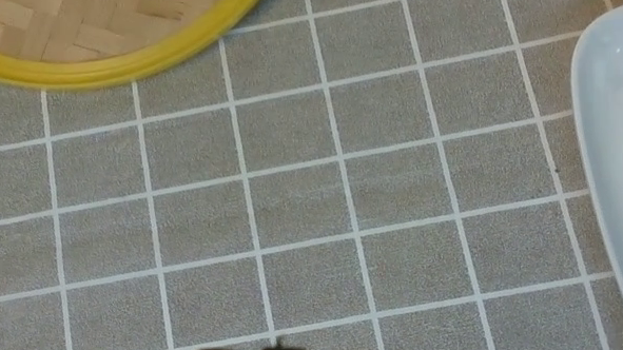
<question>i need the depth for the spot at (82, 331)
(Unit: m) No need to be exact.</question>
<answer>0.44</answer>
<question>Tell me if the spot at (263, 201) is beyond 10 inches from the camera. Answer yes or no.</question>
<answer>yes</answer>
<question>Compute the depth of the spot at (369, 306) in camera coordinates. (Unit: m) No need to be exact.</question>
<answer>0.44</answer>
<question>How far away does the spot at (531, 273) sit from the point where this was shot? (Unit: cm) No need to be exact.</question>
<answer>44</answer>
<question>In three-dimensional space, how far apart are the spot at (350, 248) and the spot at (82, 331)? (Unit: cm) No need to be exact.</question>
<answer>13</answer>
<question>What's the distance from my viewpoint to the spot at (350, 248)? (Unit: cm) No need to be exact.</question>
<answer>45</answer>
